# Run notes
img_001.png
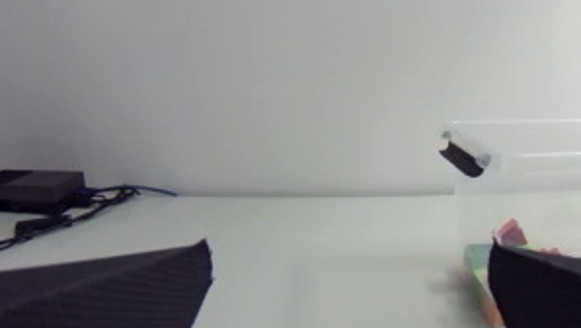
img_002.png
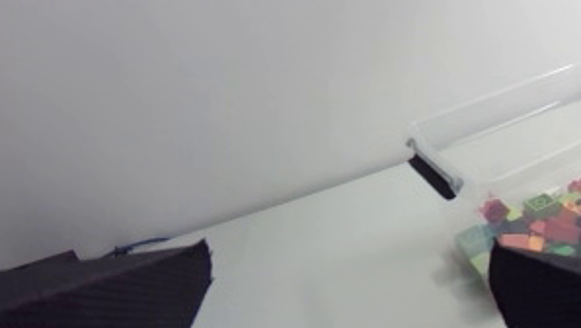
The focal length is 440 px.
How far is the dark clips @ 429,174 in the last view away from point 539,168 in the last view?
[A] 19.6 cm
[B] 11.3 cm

[B] 11.3 cm

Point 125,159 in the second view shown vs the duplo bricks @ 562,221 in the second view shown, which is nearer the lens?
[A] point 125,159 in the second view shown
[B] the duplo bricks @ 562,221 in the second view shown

[B] the duplo bricks @ 562,221 in the second view shown

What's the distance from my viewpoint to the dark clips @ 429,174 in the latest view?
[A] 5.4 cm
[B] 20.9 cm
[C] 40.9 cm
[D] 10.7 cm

[C] 40.9 cm

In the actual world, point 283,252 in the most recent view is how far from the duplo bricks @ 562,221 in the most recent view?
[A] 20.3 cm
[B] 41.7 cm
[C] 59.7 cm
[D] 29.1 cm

[B] 41.7 cm

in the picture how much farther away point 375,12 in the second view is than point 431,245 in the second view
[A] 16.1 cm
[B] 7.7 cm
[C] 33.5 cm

[A] 16.1 cm

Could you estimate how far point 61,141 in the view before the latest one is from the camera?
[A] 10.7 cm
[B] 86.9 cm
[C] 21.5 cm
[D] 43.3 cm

[B] 86.9 cm

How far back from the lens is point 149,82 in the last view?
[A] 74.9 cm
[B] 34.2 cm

[A] 74.9 cm

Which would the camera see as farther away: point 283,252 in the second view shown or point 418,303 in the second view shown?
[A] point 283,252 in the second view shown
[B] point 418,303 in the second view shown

[A] point 283,252 in the second view shown

